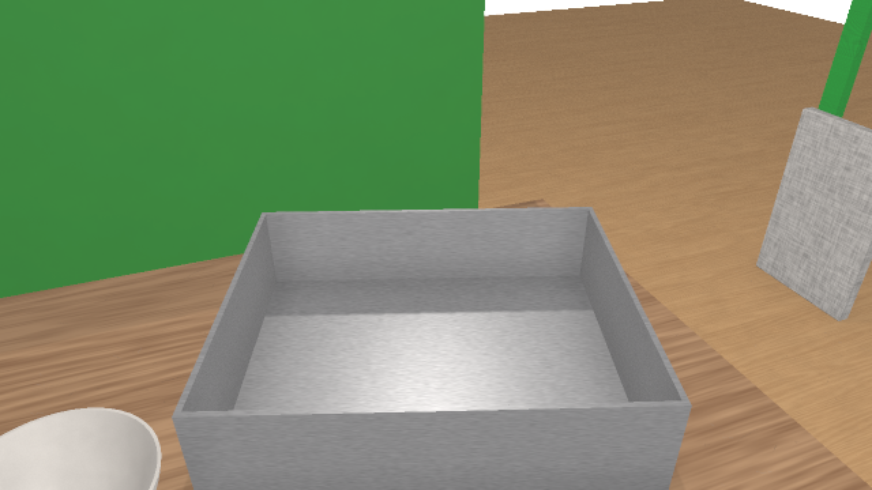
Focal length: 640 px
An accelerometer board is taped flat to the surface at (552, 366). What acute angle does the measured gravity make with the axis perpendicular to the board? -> 0 degrees
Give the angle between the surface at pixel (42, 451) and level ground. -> 65 degrees
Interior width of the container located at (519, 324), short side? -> 28.0 cm
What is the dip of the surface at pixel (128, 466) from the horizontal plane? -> 62 degrees
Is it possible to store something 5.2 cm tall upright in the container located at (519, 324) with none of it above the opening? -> yes
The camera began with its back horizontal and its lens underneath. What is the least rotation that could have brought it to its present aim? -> 59 degrees
